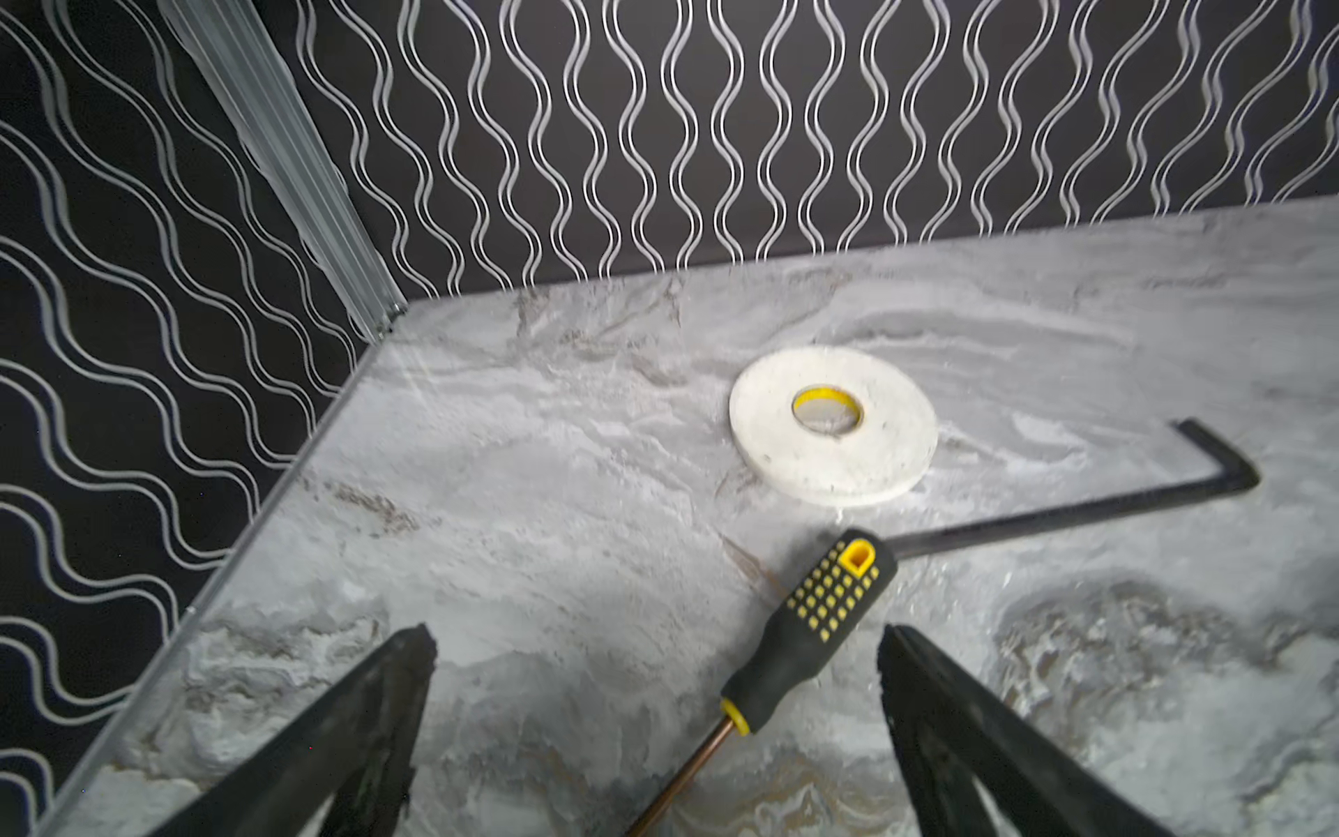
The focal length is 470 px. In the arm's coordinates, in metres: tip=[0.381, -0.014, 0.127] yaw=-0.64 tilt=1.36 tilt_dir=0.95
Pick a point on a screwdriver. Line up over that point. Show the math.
Screwdriver: pixel (812, 630)
Going straight down, the gripper lands at: (692, 816)
Gap right in the image ≈ 0.053 m
Gap up in the image ≈ 0.047 m
Image right, in the arm's axes = (cos(yaw), sin(yaw)) = (cos(-0.64), sin(-0.64)) = (0.802, -0.597)
Image up, in the arm's axes = (-sin(yaw), cos(yaw)) = (0.597, 0.802)
Move = gap right × image right + gap up × image up = 0.053 × (0.802, -0.597) + 0.047 × (0.597, 0.802) = (0.071, 0.006) m
Goal = tip + move = (0.381, -0.014) + (0.071, 0.006) = (0.452, -0.008) m
Distance to move = √(0.071² + 0.006²) = 0.071 m
Lined up already (within 0.02 m)? 0.071 ≥ 0.02, so no
